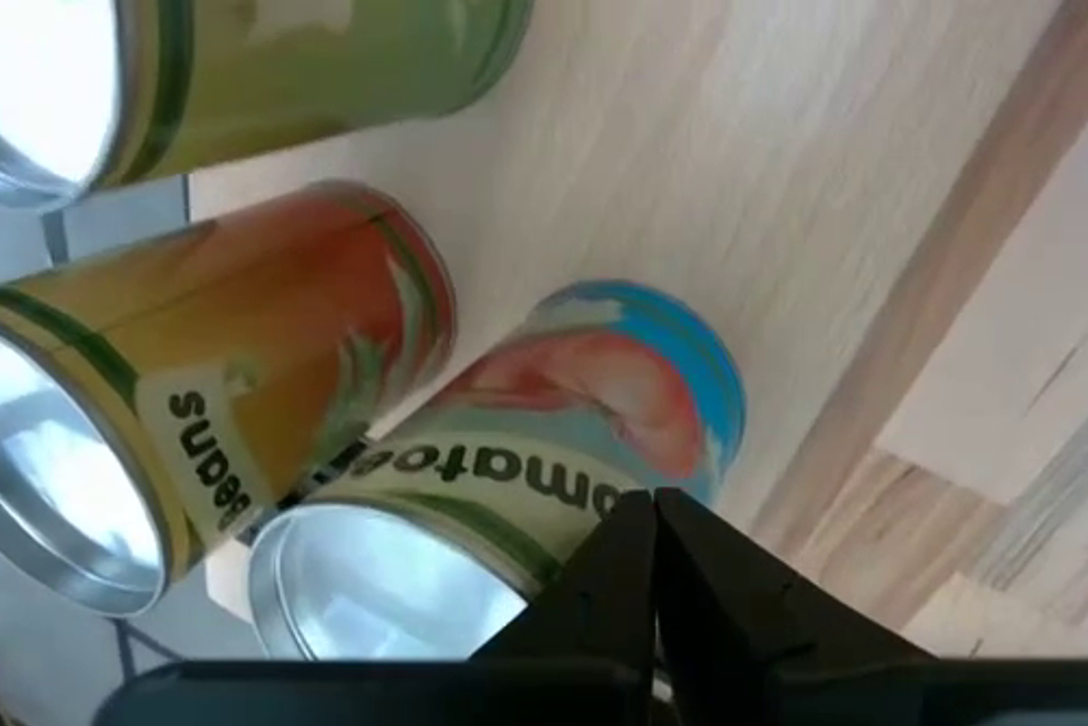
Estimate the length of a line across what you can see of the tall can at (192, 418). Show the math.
Real span ≈ 6.1 cm
Edge pixels: (139, 247), (228, 535)
Span in pixels = √((228 - 139)² + (535 - 247)²) = 301 px
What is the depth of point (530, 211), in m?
0.178
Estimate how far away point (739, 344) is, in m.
0.173
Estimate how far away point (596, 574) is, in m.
0.075
